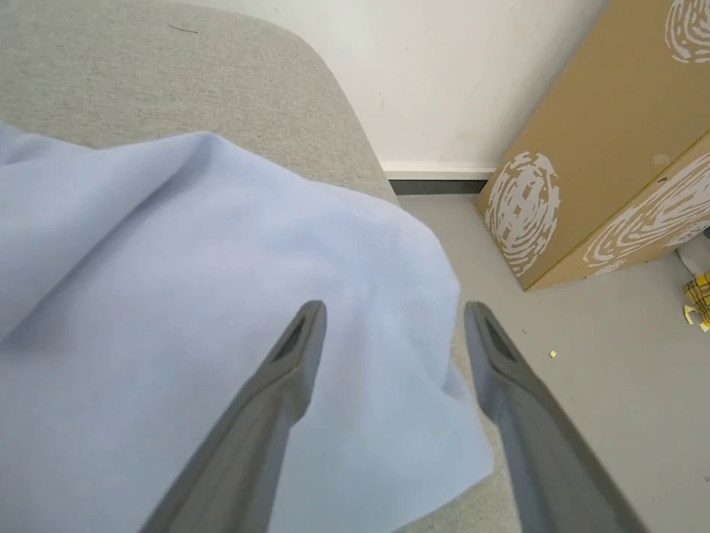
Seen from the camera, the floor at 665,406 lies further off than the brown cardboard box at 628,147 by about 3.9 inches.
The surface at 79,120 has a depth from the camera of 8.4 inches.
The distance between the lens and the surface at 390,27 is 19.9 inches.
